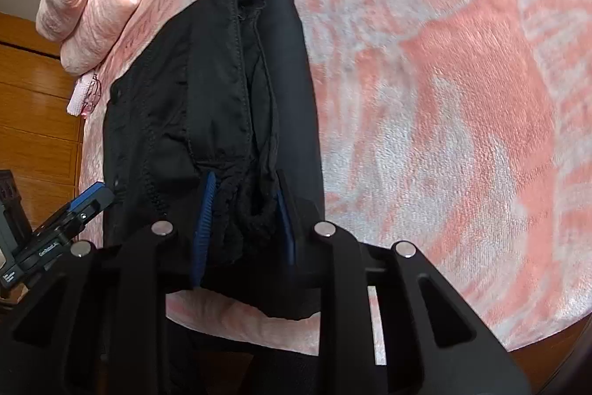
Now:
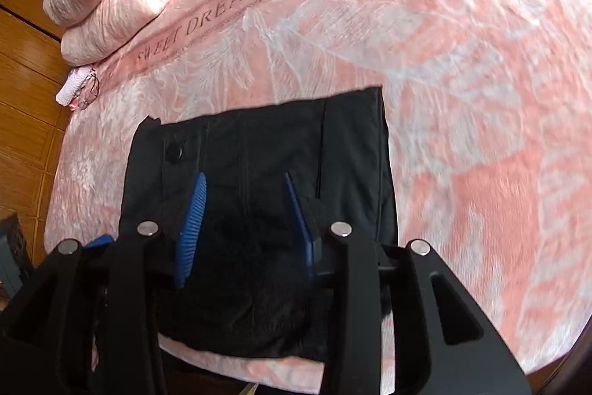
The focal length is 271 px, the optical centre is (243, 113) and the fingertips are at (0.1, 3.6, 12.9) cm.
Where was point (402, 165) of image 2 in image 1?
[340, 49]
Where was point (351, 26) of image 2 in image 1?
out of view
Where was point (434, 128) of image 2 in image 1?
[367, 1]
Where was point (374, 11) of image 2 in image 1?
out of view
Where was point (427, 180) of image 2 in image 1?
[372, 56]
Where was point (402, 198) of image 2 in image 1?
[347, 85]
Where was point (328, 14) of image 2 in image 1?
out of view
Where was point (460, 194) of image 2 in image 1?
[417, 62]
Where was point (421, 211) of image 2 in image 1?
[373, 96]
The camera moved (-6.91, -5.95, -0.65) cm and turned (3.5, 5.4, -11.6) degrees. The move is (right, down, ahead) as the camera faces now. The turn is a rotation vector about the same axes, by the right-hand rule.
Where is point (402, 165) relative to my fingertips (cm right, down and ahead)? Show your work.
In image 1: (340, 49)
Lens distortion: too large to triangulate
Estimated depth ≈ 18.0 cm
Right of the camera ≈ 12.3 cm
Down from the camera ≈ 4.1 cm
Offset = (right, down, depth) - fingertips = (12.3, 4.1, 18.0) - (0.1, 3.6, 12.9) = (12.2, 0.5, 5.1) cm
Between the fingers? no
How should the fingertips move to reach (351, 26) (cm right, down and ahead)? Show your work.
In image 1: out of view, so can't triangulate
Estimated depth ≈ 26.4 cm
Right of the camera ≈ 11.6 cm
Down from the camera ≈ -9.3 cm
Offset = (right, down, depth) - fingertips = (11.6, -9.3, 26.4) - (0.1, 3.6, 12.9) = (11.5, -12.9, 13.5) cm
Between the fingers? no
